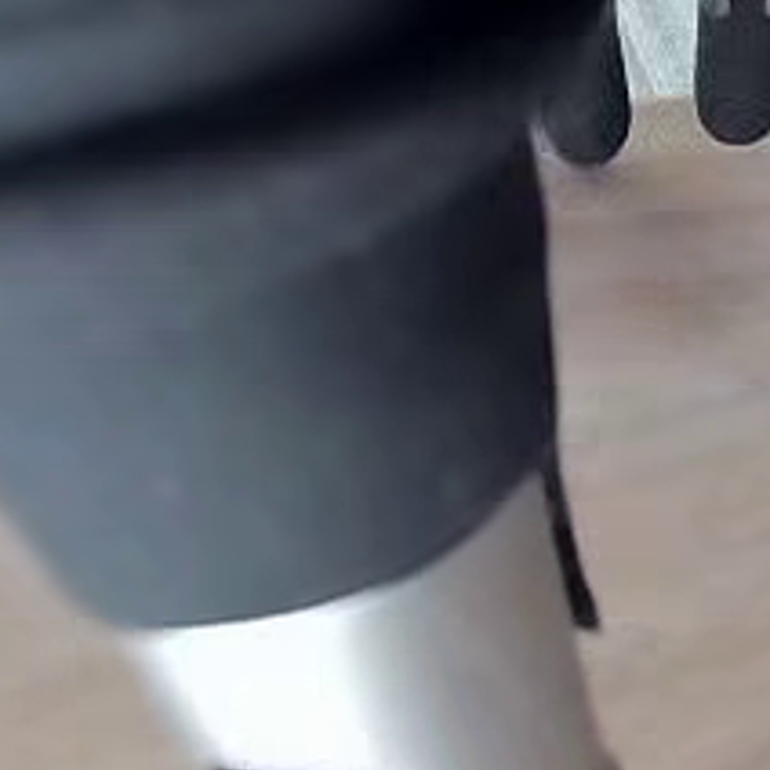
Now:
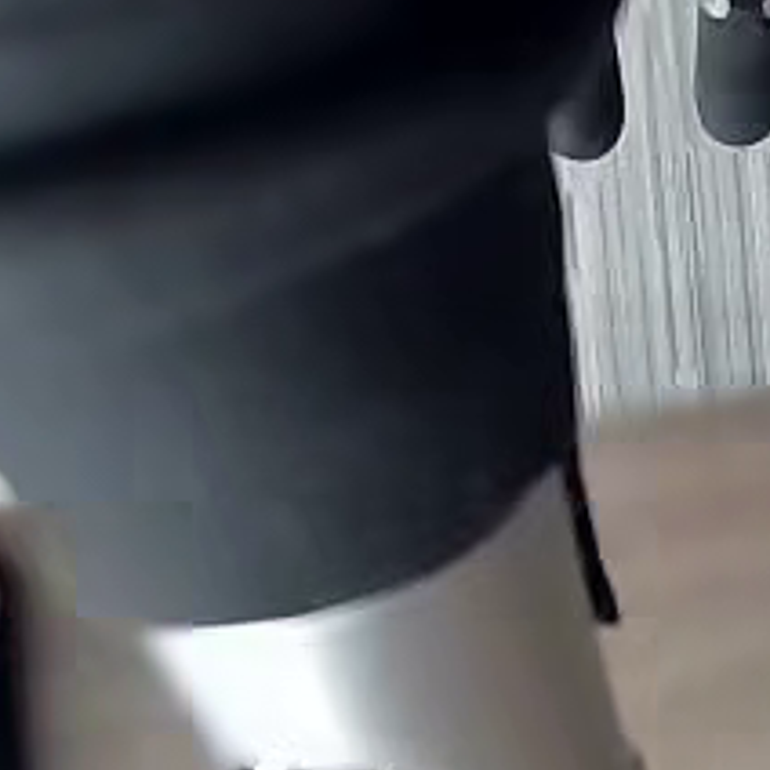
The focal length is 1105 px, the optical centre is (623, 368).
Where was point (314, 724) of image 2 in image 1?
on the gripper
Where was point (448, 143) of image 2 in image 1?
on the gripper
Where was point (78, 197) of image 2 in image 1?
on the gripper
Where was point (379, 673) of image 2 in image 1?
on the gripper
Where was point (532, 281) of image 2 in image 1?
on the gripper
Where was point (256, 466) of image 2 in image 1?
on the gripper
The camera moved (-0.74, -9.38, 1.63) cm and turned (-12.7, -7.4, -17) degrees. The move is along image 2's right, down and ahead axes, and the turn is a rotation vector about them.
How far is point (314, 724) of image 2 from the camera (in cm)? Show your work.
Match in image 1: it moves with the camera, so can't triangulate
Depth by eye ≈ 6.1 cm
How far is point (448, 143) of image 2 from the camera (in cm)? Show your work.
Match in image 1: it moves with the camera, so can't triangulate
Depth by eye ≈ 5.1 cm
